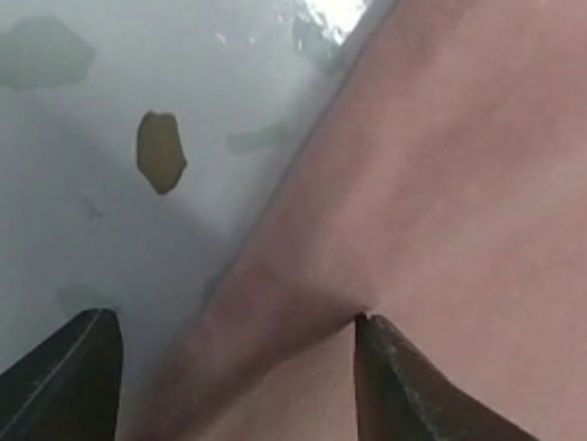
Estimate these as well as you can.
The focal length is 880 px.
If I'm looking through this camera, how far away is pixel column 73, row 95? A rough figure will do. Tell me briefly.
Estimated at 14 cm.
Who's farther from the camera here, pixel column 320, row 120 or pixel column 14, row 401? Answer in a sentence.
Pixel column 320, row 120 is more distant.
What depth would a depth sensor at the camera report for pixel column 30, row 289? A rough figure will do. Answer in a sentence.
The camera is 15 cm from pixel column 30, row 289.
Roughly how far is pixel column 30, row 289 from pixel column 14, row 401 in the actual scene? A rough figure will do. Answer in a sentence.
They're about 5 cm apart.
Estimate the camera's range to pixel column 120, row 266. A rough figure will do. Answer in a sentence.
It's about 15 cm away.
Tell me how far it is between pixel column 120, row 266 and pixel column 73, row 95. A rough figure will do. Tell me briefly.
Around 3 cm, point to point.
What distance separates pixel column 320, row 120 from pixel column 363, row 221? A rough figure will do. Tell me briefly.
Close to 2 cm.
